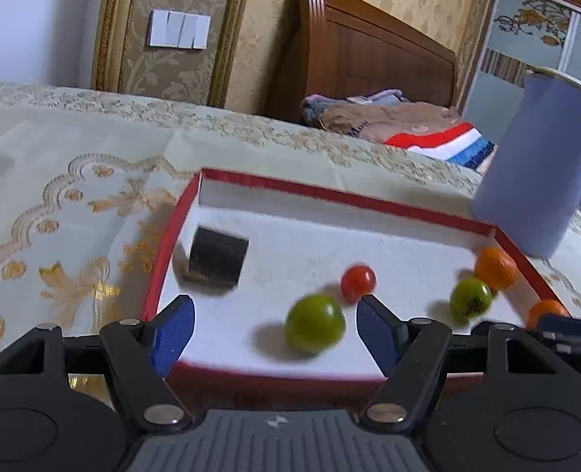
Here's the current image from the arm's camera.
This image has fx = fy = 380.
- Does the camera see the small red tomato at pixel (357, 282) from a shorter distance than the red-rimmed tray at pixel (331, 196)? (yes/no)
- Yes.
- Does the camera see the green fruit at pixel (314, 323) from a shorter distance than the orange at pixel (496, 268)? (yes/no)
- Yes.
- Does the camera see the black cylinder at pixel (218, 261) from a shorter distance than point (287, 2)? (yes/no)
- Yes.
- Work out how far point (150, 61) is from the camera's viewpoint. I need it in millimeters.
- 809 millimeters.
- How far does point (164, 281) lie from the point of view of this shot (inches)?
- 8.3 inches.
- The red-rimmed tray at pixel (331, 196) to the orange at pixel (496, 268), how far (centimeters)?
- 16.8 centimeters.
